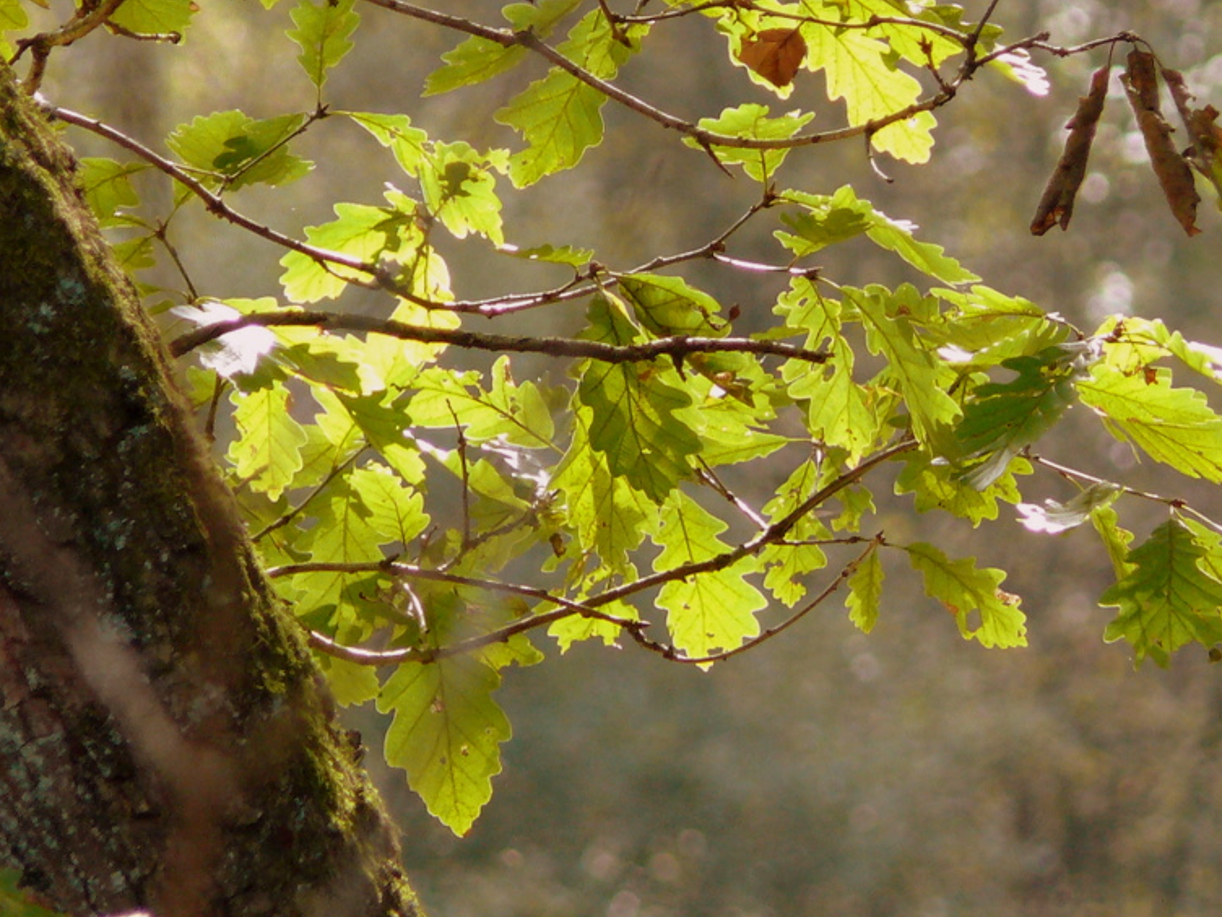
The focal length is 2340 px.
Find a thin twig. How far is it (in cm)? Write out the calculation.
Location: (499, 342)
Edge pixels: (179, 337), (824, 356)
Size in pixels = √((824 - 179)² + (356 - 337)²) = 645 px
Physical size ≈ 31.3 cm
Distance from the camera = focal length × physical size / size in pixels = 2340 × 31.3 / 645 = 113.6 cm
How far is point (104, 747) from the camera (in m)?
0.960
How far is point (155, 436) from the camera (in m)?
1.003
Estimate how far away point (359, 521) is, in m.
1.261
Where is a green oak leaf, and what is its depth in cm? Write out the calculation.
Location: (446, 732)
Edge pixels: (437, 656), (457, 834)
Size in pixels = √((457 - 437)² + (834 - 656)²) = 179 px
Physical size ≈ 9.1 cm
Distance from the camera = focal length × physical size / size in pixels = 2340 × 9.1 / 179 = 119.0 cm
